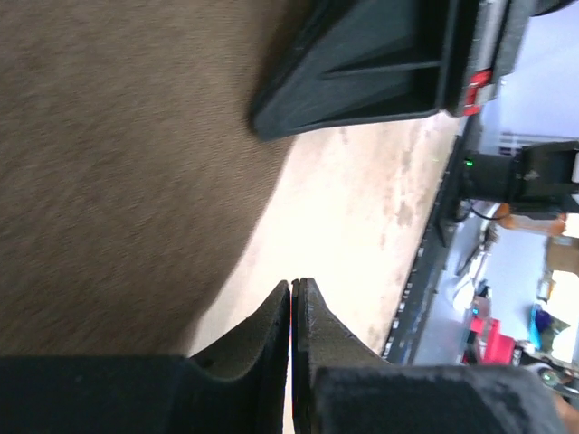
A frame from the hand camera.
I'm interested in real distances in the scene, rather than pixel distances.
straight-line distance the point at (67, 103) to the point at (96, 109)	0.008 m
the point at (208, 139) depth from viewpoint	0.155 m
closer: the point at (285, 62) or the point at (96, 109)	The point at (96, 109)
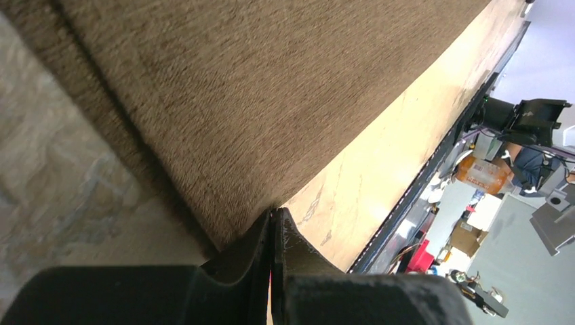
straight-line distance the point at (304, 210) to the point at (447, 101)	0.321 m
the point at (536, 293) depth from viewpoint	2.504 m
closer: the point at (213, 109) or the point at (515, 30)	The point at (213, 109)
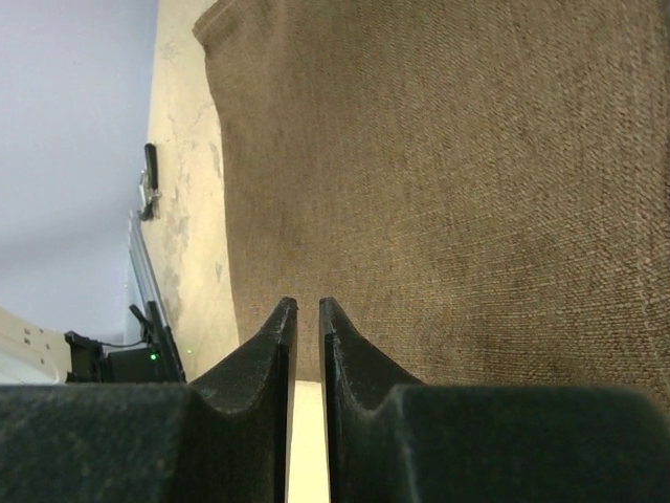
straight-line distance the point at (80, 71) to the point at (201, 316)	0.384 m
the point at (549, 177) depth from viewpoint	0.132 m
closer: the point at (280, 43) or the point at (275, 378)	The point at (275, 378)
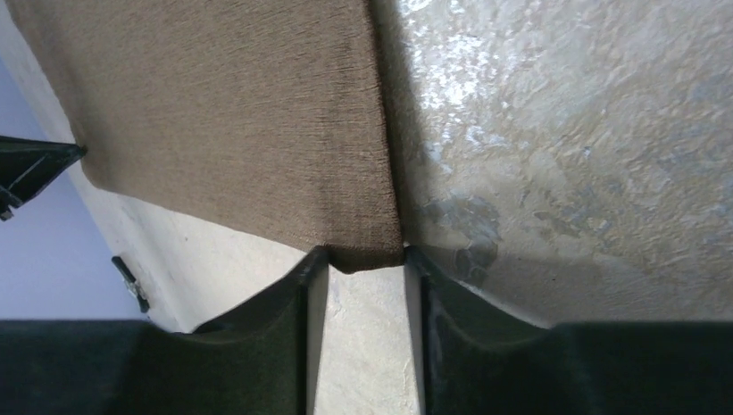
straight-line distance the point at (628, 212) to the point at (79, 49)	0.398 m
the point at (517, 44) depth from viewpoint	0.094 m
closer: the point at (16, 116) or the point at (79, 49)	The point at (79, 49)
